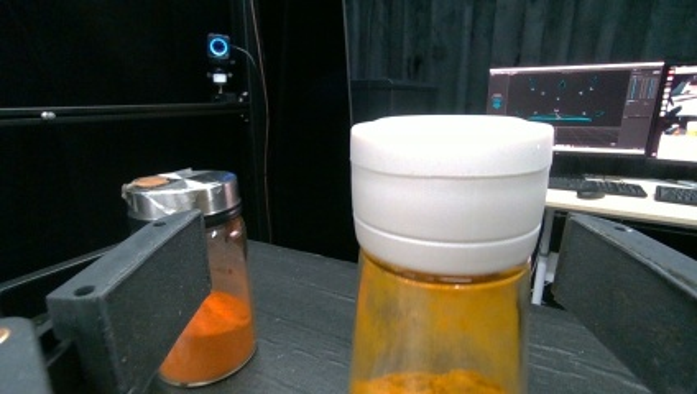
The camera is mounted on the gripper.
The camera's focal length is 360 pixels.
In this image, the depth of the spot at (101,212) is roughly 39 inches.
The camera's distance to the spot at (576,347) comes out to 8 inches.
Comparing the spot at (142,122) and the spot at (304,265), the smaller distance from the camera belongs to the spot at (304,265).
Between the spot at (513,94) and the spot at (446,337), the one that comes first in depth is the spot at (446,337).
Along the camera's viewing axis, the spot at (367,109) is 61 inches out.
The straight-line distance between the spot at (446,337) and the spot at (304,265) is 9 inches.
